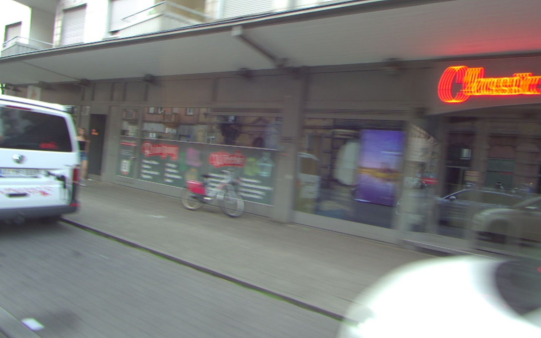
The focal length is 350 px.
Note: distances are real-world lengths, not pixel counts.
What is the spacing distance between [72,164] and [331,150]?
5.51m

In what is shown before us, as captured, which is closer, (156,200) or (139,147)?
(156,200)

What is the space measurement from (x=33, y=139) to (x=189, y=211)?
142 inches

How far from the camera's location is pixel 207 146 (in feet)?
30.5

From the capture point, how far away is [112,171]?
11.9 metres

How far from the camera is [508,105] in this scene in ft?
17.3

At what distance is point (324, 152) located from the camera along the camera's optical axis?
330 inches

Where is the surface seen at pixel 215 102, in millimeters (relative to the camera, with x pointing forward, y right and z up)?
(9240, -1426, 1658)

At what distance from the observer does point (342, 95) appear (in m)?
7.14

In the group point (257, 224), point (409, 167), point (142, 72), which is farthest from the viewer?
point (142, 72)

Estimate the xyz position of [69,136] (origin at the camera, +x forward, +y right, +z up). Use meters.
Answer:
(5.86, -3.20, 0.49)

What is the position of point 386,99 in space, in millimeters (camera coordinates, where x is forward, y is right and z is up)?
(6602, 2245, 1298)

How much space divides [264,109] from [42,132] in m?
4.31

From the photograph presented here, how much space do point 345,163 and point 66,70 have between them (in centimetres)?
992

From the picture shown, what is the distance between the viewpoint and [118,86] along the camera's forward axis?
39.0 feet

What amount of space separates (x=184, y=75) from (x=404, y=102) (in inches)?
246

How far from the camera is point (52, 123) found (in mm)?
5762

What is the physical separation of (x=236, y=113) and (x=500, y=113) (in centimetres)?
571

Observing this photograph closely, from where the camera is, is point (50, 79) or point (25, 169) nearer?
point (25, 169)

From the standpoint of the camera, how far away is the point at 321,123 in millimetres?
8279

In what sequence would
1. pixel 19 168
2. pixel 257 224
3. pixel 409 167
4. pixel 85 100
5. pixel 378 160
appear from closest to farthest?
pixel 19 168
pixel 409 167
pixel 378 160
pixel 257 224
pixel 85 100

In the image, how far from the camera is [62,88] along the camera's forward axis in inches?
546

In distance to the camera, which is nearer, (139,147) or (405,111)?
(405,111)
